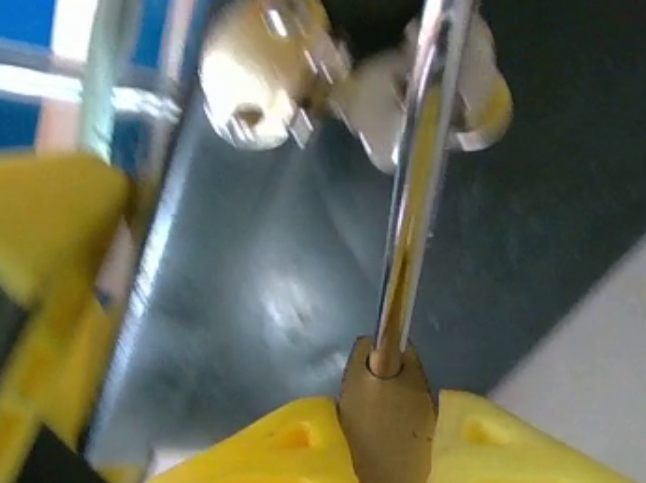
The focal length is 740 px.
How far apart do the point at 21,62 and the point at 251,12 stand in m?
0.796

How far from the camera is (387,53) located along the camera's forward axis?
85mm

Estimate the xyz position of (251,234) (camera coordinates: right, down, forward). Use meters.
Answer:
(-0.011, -0.001, 0.115)

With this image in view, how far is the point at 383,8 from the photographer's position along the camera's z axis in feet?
0.268

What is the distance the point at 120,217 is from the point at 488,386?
88 millimetres

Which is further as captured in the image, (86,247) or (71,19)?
(71,19)

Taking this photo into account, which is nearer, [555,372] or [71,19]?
[555,372]

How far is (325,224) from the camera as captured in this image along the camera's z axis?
11.2 centimetres

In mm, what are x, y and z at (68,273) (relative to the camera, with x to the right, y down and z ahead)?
(-43, 5, 128)

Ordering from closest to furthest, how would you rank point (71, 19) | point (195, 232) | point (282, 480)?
1. point (282, 480)
2. point (195, 232)
3. point (71, 19)

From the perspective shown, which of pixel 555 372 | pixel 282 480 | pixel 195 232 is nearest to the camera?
pixel 282 480

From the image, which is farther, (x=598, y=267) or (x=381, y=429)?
(x=598, y=267)

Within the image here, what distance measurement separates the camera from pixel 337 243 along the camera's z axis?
0.380 feet

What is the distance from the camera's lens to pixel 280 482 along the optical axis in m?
0.075

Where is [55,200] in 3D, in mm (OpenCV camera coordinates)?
(-47, -8, 133)

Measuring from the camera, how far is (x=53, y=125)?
2.647ft

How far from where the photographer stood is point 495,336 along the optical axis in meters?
0.147

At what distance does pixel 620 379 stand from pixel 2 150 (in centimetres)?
76.1

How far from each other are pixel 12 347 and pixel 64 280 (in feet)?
0.048

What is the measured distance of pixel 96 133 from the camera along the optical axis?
30.8cm

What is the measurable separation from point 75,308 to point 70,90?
733 millimetres

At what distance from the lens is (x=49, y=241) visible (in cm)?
12.6

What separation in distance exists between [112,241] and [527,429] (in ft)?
0.288
